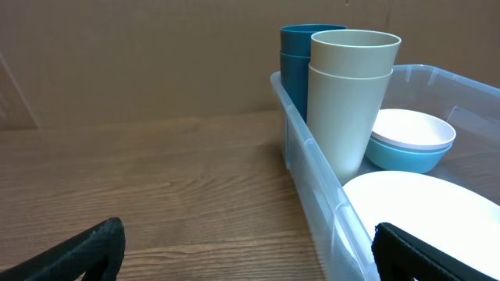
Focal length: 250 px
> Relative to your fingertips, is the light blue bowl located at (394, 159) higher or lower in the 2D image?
higher
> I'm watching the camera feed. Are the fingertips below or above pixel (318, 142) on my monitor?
below
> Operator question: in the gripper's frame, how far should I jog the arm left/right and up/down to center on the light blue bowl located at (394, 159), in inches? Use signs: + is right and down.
[8.0, 4.3]
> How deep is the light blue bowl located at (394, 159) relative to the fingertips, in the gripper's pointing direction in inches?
9.4
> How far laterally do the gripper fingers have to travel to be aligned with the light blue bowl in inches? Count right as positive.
8.0
